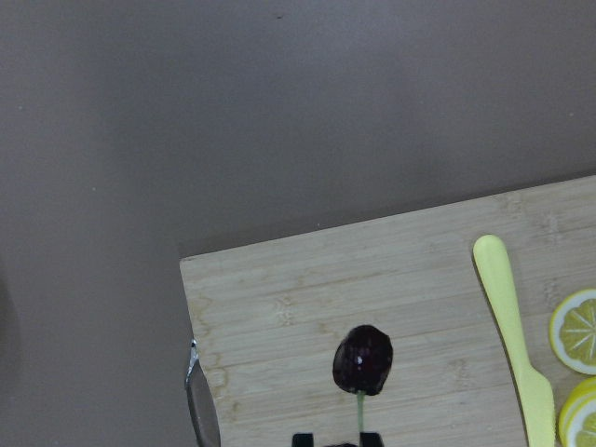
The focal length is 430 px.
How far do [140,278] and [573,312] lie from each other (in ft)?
1.051

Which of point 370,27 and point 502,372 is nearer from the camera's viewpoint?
point 502,372

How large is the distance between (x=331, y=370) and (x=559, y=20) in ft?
1.008

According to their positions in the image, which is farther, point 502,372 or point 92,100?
point 92,100

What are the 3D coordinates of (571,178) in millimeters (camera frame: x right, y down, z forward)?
(199, -32, 313)

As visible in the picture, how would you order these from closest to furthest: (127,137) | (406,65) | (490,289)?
1. (490,289)
2. (406,65)
3. (127,137)

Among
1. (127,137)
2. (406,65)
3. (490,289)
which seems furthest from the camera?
(127,137)

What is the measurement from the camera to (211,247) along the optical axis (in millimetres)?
341

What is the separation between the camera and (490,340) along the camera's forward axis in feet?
0.998

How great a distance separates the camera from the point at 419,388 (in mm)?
310

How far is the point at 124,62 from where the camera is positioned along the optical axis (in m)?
0.348

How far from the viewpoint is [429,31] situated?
32.4 cm

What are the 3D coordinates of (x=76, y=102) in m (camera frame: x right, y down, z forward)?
(-0.182, -0.097, 0.351)

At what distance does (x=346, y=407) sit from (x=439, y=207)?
0.527 ft

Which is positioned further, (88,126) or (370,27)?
(88,126)

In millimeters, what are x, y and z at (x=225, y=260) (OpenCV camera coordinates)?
(-55, 29, 325)

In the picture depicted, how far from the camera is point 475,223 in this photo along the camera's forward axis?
1.005 feet

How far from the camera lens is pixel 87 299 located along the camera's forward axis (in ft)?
1.147

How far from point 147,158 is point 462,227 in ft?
0.812

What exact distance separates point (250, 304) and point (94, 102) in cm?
20.7

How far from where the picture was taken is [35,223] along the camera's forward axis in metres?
0.354

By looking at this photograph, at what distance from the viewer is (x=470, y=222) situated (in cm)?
30.7

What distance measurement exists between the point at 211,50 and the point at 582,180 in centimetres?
29.0
